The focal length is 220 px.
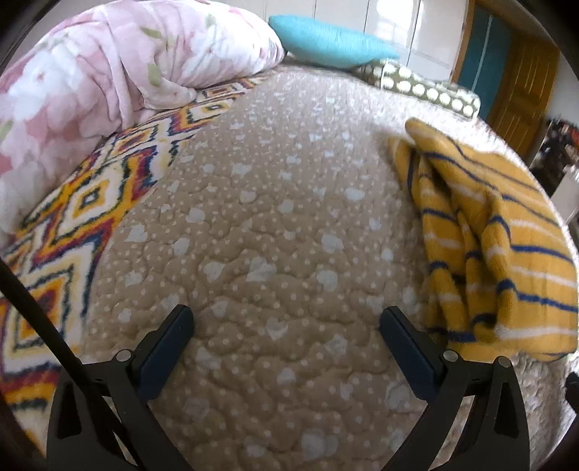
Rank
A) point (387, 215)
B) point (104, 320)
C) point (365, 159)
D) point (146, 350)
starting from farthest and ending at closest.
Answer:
point (365, 159)
point (387, 215)
point (104, 320)
point (146, 350)

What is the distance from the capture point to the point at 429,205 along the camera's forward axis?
134mm

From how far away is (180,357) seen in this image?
0.090m

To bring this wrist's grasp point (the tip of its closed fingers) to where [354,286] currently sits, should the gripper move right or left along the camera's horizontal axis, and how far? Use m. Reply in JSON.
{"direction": "right", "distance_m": 0.038}

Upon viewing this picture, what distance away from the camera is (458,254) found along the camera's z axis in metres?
0.107

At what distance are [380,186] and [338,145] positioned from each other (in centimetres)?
7.5

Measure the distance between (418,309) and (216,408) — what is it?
0.123 metres

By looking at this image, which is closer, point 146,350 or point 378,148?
point 146,350

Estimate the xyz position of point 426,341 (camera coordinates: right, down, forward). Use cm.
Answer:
(5.6, 3.9, 7.1)

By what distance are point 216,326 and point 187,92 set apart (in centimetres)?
41.0

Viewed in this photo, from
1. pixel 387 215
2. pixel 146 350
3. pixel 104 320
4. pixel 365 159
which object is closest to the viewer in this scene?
pixel 146 350

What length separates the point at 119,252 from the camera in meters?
0.122

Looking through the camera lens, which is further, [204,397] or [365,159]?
[365,159]

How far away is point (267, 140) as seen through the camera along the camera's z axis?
0.215 meters

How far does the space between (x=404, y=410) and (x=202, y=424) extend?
9.7 centimetres

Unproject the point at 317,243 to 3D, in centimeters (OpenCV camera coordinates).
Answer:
(1.9, 0.0, 14.0)

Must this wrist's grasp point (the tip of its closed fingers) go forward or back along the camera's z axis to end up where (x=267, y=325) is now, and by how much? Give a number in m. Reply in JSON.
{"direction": "back", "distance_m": 0.024}

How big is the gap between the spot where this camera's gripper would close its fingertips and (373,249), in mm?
66

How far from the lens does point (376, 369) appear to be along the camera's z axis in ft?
0.307

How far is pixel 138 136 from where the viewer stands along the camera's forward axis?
0.239m

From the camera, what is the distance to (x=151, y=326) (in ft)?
0.317

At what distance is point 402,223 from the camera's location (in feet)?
0.520

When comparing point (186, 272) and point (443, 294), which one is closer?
point (443, 294)

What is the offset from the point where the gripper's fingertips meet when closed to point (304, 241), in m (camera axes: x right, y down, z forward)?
(0.011, -0.036, 0.010)

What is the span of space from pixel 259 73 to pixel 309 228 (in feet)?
2.044

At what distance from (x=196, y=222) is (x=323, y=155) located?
137 millimetres

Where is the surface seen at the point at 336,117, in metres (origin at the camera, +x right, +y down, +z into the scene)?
(0.070, -0.182, 0.282)
